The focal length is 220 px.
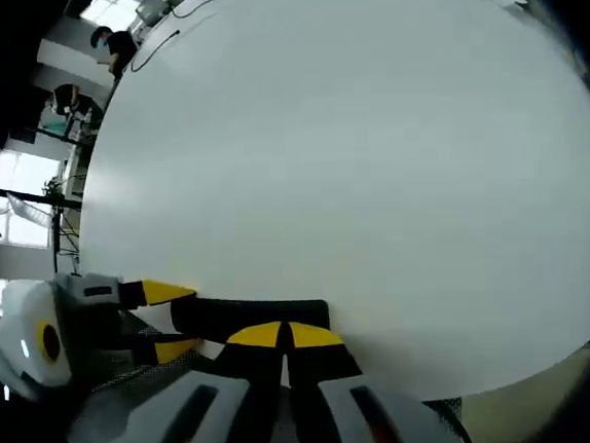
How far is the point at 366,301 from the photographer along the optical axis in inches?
4.77

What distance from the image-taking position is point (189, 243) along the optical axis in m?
0.185

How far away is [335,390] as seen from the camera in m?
0.053

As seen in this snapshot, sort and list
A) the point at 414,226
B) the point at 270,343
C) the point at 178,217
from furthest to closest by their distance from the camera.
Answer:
the point at 178,217 → the point at 414,226 → the point at 270,343

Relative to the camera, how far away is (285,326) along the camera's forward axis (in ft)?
0.335

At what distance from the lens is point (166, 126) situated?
0.783ft

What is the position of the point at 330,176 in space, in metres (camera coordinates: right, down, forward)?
(0.024, -0.030, 0.140)

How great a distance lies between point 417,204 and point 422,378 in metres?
0.116

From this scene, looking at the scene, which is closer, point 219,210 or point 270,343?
point 270,343

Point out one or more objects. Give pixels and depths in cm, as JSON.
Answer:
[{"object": "smooth white tabletop", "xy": [349, 164], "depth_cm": 13.6}]

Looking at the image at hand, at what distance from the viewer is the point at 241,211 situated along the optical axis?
165 mm

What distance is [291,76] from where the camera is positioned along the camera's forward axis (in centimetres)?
16.4

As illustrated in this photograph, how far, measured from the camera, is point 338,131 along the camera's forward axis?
0.141m

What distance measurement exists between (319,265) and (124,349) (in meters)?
0.171

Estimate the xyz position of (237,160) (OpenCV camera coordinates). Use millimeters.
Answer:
(-48, -51, 173)

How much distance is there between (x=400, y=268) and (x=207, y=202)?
0.530 ft

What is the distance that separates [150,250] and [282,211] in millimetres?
179

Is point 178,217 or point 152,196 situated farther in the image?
point 152,196
